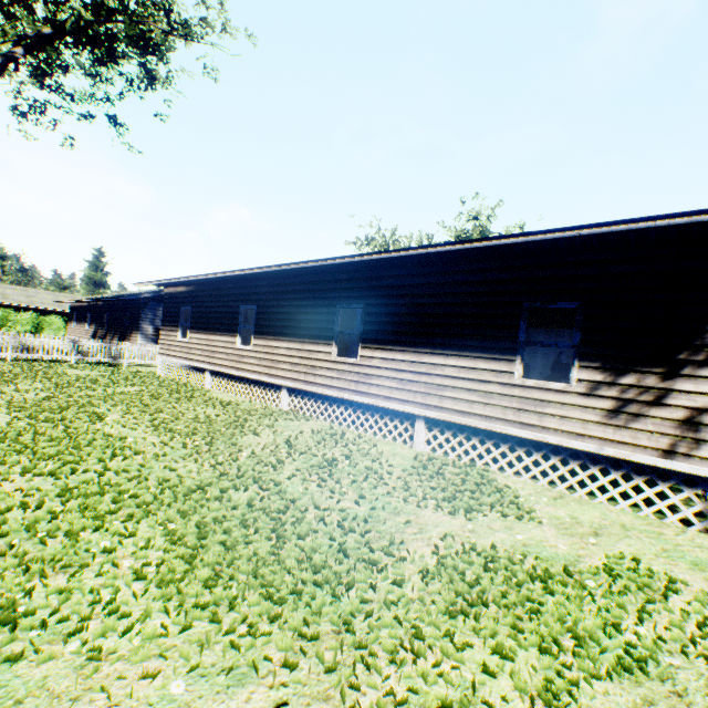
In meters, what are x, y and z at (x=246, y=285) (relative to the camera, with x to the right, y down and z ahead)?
(-4.05, -2.56, 13.30)

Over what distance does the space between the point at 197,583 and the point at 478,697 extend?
7.51ft

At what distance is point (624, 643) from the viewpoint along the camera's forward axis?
9.27 ft

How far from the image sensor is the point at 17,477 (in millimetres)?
4770

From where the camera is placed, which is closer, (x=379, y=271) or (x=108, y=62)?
(x=379, y=271)

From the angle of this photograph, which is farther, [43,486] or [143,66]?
[143,66]

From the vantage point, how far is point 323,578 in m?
3.32

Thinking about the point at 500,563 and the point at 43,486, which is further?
the point at 43,486

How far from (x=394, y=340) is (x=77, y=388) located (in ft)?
33.7

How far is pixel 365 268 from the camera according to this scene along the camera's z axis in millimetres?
9398

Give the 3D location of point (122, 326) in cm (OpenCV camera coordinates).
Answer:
(-1759, -206, 2688)

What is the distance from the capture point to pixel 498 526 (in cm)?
479

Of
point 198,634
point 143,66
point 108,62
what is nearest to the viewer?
point 198,634

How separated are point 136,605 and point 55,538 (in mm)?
1462

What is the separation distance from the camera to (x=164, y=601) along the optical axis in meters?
2.83

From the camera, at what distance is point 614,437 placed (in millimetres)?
5930

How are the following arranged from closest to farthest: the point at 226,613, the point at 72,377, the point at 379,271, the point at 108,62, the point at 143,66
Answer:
the point at 226,613 < the point at 379,271 < the point at 72,377 < the point at 108,62 < the point at 143,66

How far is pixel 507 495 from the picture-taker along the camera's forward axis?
5.93m

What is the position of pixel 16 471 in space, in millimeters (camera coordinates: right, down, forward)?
(-4624, 1612, 4844)

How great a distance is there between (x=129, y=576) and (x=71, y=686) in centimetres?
91

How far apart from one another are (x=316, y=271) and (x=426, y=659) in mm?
9293

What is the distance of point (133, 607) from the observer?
9.04ft

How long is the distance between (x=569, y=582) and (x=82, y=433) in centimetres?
820
